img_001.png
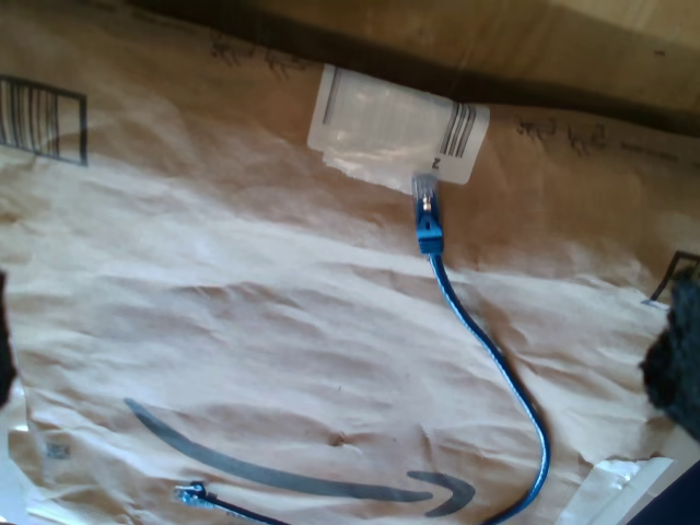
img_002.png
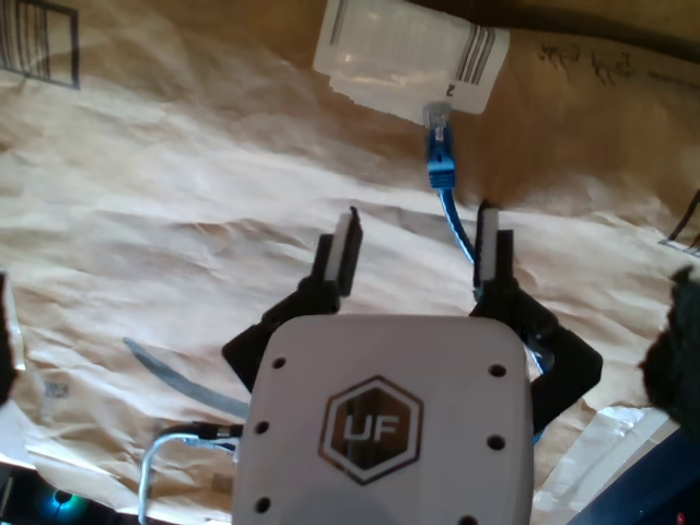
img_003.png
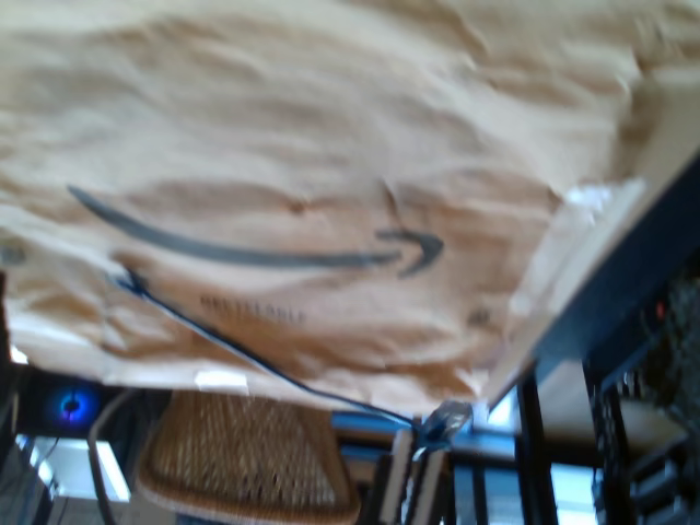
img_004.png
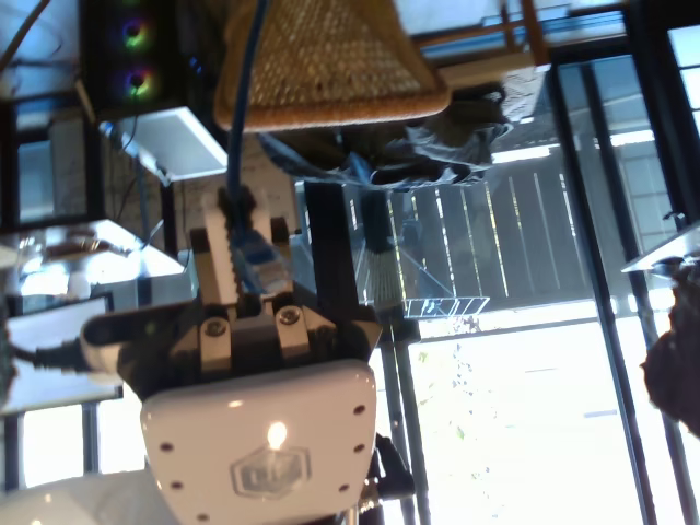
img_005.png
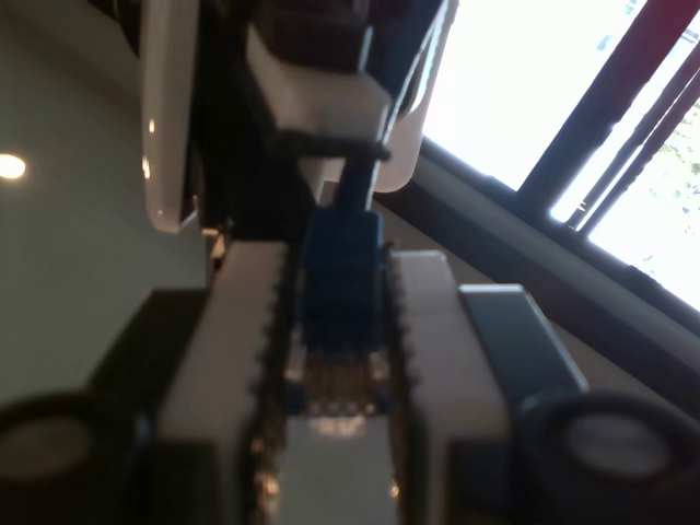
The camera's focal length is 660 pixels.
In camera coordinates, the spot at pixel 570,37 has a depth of 258.9 cm.
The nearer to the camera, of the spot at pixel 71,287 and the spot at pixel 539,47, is the spot at pixel 71,287.
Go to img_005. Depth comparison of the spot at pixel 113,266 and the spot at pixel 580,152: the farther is the spot at pixel 580,152.
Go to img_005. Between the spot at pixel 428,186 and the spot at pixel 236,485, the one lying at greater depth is the spot at pixel 428,186.
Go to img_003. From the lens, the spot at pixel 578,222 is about 47.1 cm away.
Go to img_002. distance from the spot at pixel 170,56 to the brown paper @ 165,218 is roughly 12.1 cm
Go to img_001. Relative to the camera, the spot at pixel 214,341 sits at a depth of 43.0 cm.
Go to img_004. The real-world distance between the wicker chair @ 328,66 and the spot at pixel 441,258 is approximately 169.4 cm.
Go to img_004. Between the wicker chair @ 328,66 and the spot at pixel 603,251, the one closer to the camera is the wicker chair @ 328,66.
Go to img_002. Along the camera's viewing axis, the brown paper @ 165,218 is 38.3 cm out.
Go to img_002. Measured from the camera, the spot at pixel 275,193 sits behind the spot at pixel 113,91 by 4.6 cm.
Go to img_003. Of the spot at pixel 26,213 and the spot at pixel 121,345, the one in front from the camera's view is the spot at pixel 26,213.
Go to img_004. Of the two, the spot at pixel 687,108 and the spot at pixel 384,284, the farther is the spot at pixel 384,284.
